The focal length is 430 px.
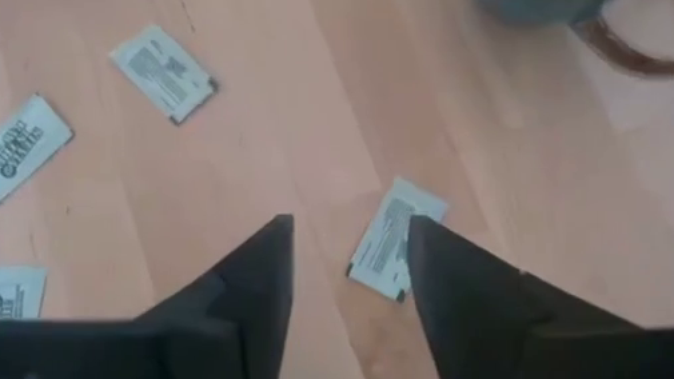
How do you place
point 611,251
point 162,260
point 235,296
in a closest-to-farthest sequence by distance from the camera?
point 235,296, point 162,260, point 611,251

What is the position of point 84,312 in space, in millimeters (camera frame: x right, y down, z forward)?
(-139, 68, 234)

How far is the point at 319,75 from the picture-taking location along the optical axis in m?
0.263

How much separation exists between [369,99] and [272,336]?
196mm

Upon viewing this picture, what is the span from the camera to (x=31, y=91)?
0.816 ft

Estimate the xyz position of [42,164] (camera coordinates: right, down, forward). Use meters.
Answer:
(-0.172, -0.014, 0.243)

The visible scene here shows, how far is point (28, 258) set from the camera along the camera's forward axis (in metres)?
0.235

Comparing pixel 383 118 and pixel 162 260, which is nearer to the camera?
pixel 162 260

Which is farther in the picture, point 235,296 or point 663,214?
point 663,214

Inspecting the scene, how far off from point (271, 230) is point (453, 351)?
0.045 m

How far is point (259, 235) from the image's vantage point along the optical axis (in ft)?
0.318

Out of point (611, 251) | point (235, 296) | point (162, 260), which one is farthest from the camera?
point (611, 251)

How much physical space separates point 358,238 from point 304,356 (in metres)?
0.071

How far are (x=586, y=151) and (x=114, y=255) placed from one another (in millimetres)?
281

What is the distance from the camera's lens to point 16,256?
23.5cm

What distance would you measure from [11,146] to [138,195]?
0.083 metres

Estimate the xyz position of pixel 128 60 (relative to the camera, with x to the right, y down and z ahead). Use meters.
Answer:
(-0.127, -0.078, 0.256)

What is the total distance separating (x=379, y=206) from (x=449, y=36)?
115 mm

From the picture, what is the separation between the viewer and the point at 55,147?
0.803 feet

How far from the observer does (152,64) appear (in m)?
0.257

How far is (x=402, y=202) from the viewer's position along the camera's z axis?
256 millimetres

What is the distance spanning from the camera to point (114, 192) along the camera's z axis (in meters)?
0.244

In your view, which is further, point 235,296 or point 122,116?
point 122,116
